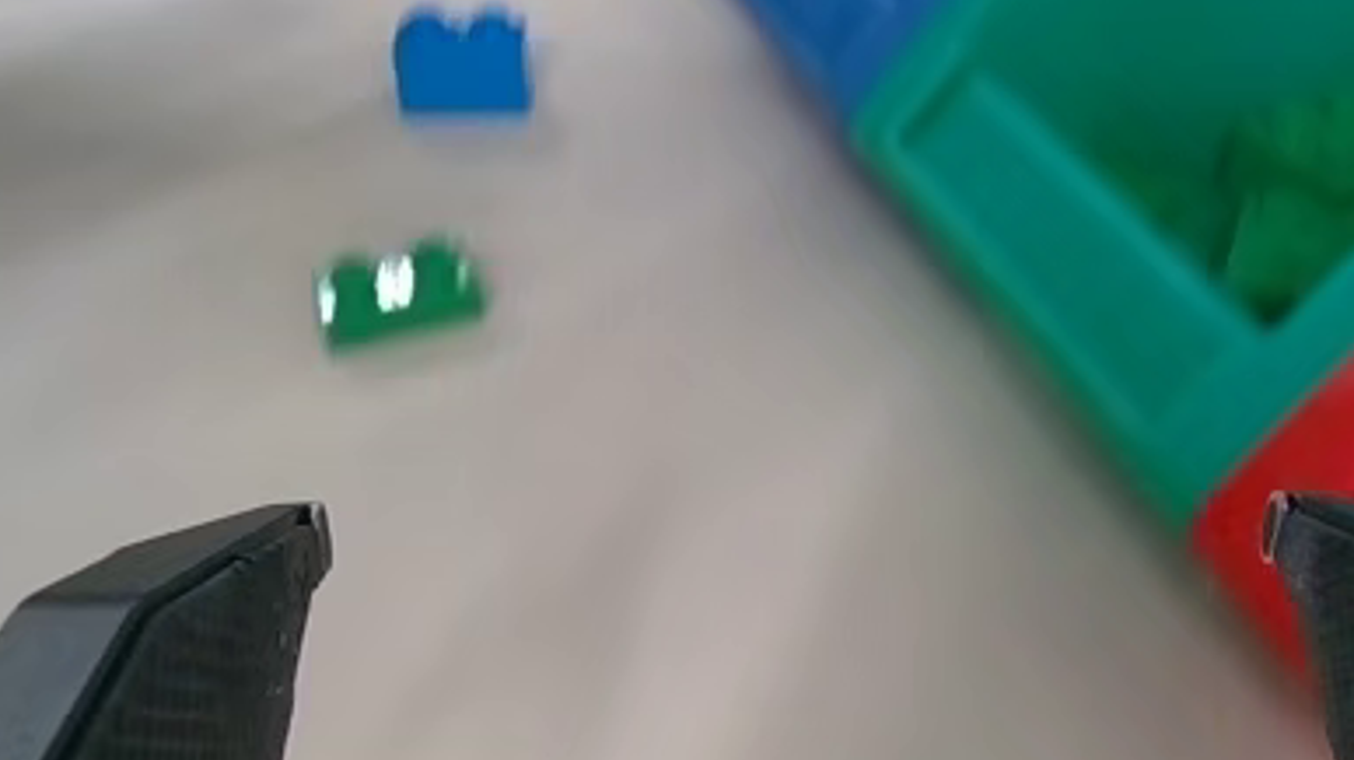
<question>For the blue block, is its width over 80mm?</question>
<answer>No</answer>
